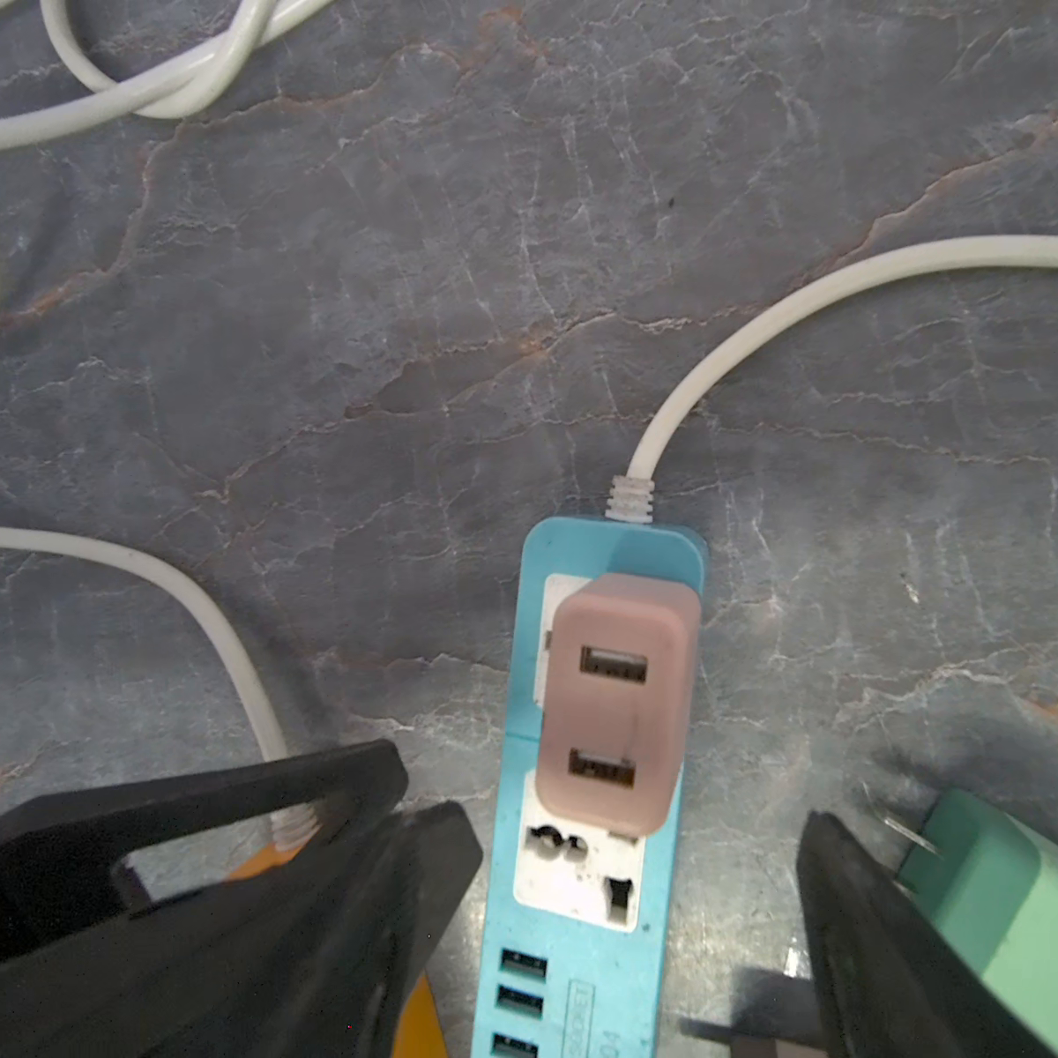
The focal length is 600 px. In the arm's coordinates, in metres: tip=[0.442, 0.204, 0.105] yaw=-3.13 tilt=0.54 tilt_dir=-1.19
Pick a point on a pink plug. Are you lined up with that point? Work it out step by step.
Pink plug: pixel (617, 706)
Spot straight below the gripper: (617, 806)
Error right in the picture ≈ 0.000 m
Error up in the picture ≈ 0.017 m
Picture right, in the arm's axes = (cos(yaw), sin(yaw)) = (cos(-3.13), sin(-3.13)) = (-1.000, -0.012)
Picture up, in the arm's axes = (-sin(yaw), cos(yaw)) = (0.012, -1.000)
Move = error right × picture right + error up × picture up = 0.000 × (-1.000, -0.012) + 0.017 × (0.012, -1.000) = (0.000, -0.017) m
Target = tip + move = (0.442, 0.204) + (0.000, -0.017) = (0.442, 0.187) m
Length of the move = √(0.000² + (-0.017)²) = 0.017 m
Lined up (within 0.02 m)? 0.017 < 0.02, so yes
